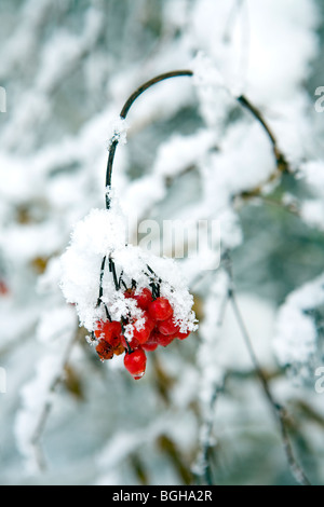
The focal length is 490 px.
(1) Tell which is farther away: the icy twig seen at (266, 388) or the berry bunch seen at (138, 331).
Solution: The icy twig.
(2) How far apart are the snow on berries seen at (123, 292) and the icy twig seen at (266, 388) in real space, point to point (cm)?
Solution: 9.5 cm.
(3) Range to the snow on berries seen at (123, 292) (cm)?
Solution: 19.3 cm.
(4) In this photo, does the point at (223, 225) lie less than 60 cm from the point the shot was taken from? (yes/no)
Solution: Yes.
